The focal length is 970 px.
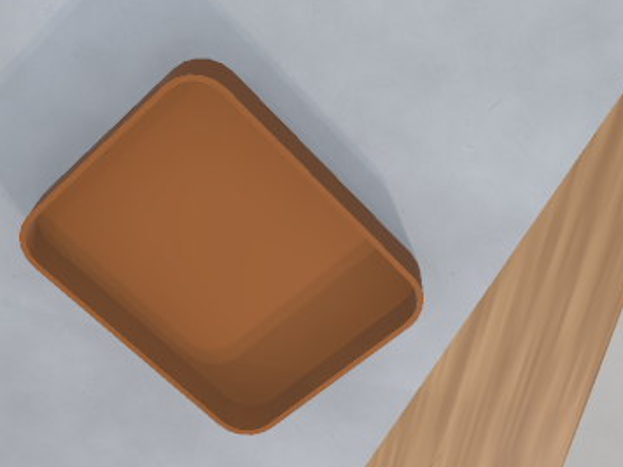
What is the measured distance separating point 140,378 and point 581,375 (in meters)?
0.21

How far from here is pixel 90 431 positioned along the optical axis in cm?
47.9

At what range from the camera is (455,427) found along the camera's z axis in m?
0.47

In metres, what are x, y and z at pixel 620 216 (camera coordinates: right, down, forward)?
(0.132, -0.007, 0.415)

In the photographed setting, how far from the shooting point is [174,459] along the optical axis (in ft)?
1.59

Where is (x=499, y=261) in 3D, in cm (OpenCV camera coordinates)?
(8.3, 1.2, 42.7)

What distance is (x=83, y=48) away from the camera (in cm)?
39.2

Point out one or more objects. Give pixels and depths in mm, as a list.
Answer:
- tray (223,250): 427 mm

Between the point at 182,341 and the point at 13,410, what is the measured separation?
0.324 ft

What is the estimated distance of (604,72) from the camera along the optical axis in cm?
38.7

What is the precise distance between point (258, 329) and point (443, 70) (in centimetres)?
14.5

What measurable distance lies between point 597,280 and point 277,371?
0.15 meters

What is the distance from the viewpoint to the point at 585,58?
38.5cm

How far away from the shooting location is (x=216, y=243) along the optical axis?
426 mm

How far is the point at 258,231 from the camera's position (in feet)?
1.39
